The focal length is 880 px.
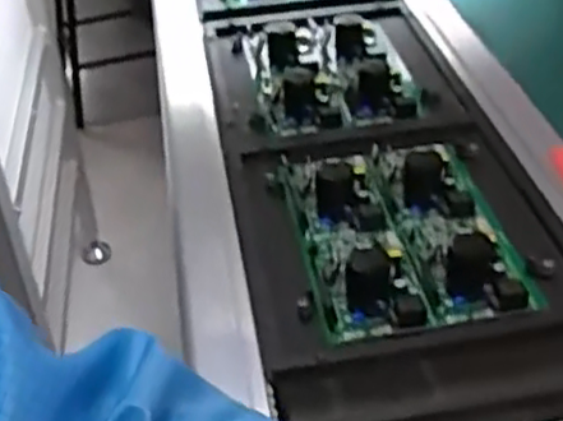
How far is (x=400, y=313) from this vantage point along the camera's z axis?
1.911 ft

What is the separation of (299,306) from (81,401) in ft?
0.901

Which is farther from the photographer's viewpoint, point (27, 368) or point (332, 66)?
point (332, 66)

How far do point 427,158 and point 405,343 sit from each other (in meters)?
0.171

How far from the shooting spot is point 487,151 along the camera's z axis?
693 mm

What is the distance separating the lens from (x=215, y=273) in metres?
0.954

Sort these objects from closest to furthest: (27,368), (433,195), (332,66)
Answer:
(27,368) → (433,195) → (332,66)

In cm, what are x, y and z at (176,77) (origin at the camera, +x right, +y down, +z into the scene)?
(-10.4, -13.3, 88.5)

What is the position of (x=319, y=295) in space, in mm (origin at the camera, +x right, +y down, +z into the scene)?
(26, 57, 596)

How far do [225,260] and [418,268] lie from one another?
358 mm

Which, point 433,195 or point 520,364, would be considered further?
point 433,195

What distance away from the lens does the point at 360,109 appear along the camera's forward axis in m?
0.807

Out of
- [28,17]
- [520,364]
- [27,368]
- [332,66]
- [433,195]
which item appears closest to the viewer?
[27,368]

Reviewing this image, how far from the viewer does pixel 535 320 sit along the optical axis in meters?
0.575

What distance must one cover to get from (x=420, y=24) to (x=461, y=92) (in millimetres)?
162

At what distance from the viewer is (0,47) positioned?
1386mm

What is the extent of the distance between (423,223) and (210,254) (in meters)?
0.332

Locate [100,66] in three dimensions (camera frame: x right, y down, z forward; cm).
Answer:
(-43.7, -34.7, 216.0)

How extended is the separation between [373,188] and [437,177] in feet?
0.164

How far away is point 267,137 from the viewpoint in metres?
0.775

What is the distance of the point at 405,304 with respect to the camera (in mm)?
584

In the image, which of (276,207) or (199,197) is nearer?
(276,207)

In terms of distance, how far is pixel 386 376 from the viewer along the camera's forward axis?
577 millimetres
